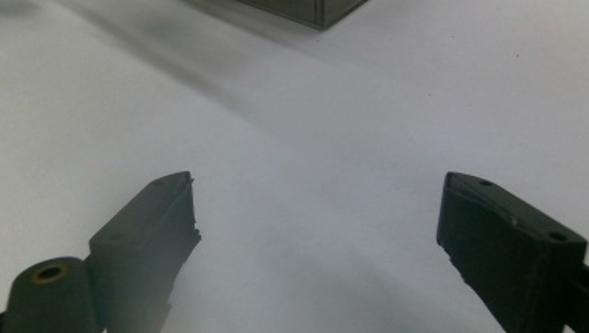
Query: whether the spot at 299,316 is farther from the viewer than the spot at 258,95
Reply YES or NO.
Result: NO
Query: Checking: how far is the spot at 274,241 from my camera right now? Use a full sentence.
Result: The camera is separated from the spot at 274,241 by 14.6 centimetres.
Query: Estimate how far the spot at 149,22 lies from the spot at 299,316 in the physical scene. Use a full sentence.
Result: A straight line from the spot at 299,316 to the spot at 149,22 would be 26.0 centimetres long.
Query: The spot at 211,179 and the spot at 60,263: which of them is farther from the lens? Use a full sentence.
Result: In this photo, of the spot at 211,179 and the spot at 60,263, the more distant one is the spot at 211,179.
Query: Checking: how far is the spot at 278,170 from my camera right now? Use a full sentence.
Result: In this image, the depth of the spot at 278,170 is roughly 17.0 centimetres.
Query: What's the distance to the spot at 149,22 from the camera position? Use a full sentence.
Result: The camera is separated from the spot at 149,22 by 27.7 centimetres.
